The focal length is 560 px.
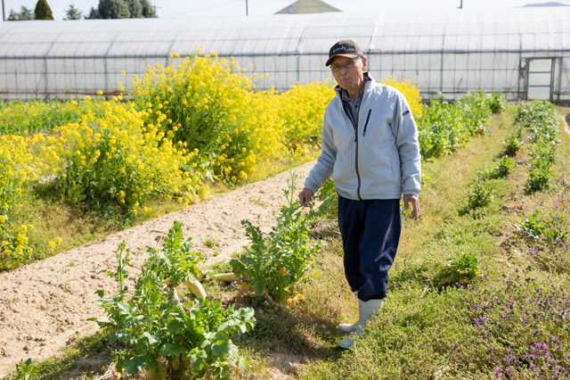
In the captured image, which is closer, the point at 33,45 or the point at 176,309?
the point at 176,309

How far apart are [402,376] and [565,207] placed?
129 inches

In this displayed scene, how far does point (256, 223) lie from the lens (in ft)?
18.7

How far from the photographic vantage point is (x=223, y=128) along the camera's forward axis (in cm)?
705

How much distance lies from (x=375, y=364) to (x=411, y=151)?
1.12 m

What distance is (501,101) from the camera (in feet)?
53.4

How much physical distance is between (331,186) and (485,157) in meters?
5.50

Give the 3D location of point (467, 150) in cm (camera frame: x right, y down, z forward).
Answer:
(315, -69, 961)

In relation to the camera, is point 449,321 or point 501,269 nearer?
point 449,321

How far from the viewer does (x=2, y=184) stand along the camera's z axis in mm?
4660

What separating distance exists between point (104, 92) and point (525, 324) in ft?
60.9

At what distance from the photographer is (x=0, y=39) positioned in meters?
21.0

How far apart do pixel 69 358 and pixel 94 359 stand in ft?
0.53

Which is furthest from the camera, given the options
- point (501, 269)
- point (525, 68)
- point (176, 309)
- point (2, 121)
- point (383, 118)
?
point (525, 68)

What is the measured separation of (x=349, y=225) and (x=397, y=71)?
16050 millimetres

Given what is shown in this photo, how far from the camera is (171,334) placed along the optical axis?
2367 mm

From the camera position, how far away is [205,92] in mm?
6887

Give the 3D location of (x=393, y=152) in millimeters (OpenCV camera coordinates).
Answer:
(586, -205, 3008)

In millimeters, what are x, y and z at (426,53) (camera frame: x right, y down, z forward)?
(4610, -4464, 18141)

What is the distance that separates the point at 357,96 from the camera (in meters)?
3.06

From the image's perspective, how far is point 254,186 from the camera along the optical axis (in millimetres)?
6945

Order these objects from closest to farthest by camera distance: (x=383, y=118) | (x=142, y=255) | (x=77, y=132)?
(x=383, y=118) < (x=142, y=255) < (x=77, y=132)

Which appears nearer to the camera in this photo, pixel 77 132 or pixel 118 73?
pixel 77 132
